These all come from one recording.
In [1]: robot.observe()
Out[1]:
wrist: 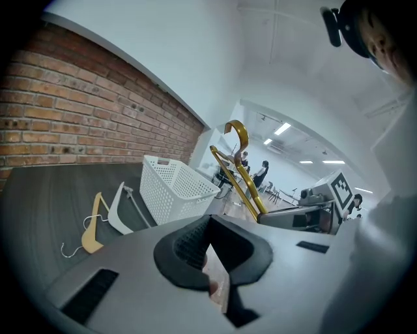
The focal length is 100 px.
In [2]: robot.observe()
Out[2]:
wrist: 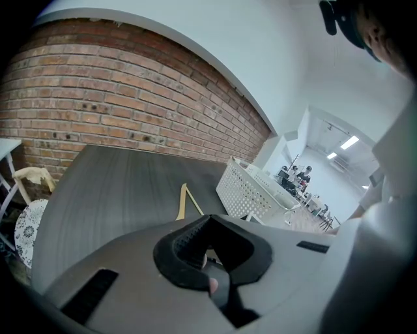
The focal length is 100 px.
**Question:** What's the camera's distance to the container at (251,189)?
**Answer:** 0.35 metres

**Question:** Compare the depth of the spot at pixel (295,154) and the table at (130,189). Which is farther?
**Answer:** The spot at pixel (295,154)

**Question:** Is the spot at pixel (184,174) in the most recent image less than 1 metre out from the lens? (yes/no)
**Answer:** Yes

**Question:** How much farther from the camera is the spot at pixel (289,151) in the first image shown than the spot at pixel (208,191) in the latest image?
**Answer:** 4.43 metres

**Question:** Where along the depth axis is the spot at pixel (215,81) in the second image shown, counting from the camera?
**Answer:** 0.56 metres

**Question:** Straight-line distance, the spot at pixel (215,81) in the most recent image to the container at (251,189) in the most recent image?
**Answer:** 0.73 metres

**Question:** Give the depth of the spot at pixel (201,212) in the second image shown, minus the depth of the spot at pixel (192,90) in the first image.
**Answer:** -0.41 metres

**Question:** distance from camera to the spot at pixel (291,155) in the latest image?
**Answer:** 2.54 metres

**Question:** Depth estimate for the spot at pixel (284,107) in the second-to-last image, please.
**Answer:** 1.26 metres

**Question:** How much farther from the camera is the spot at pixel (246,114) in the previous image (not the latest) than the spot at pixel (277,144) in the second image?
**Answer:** 2.38 metres

